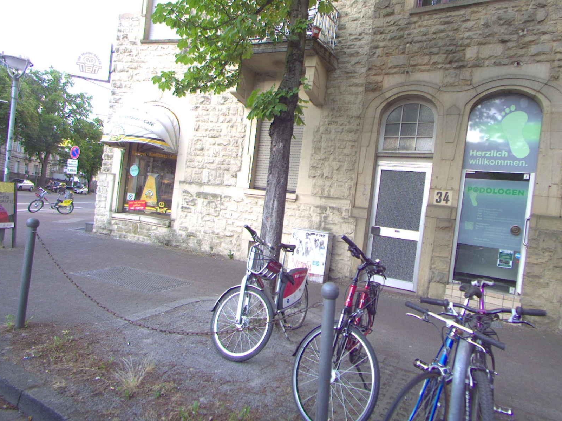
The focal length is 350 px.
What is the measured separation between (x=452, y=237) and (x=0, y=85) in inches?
1881

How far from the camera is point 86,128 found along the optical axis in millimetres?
50556

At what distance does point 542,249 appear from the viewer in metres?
5.30

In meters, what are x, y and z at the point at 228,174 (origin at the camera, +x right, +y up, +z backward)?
(-1.25, 0.83, -8.37)

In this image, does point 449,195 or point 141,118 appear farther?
point 141,118

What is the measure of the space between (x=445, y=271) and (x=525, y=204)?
1.69 m

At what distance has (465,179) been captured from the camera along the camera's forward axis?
614 cm

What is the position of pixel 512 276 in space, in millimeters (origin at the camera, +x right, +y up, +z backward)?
(5037, -1382, -7316)

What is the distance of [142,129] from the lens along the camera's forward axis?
8165mm

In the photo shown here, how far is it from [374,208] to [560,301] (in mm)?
3330

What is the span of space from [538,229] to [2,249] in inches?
377

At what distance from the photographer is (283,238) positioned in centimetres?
411

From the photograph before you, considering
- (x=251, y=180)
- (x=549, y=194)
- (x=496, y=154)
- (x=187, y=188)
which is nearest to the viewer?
(x=549, y=194)

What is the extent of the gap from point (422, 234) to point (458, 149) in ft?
5.23

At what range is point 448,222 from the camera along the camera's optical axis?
5.98 meters

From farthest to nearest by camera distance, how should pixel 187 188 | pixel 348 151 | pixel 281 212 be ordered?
1. pixel 187 188
2. pixel 348 151
3. pixel 281 212

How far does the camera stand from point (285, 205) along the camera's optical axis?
4071 millimetres

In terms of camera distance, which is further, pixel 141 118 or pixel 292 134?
pixel 141 118

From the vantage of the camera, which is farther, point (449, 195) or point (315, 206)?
point (315, 206)

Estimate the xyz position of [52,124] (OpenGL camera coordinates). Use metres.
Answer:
(-28.80, 10.53, -45.36)

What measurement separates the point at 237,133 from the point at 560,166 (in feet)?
20.6

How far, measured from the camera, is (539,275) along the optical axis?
5.27 metres

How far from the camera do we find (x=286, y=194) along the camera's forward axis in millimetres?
4058
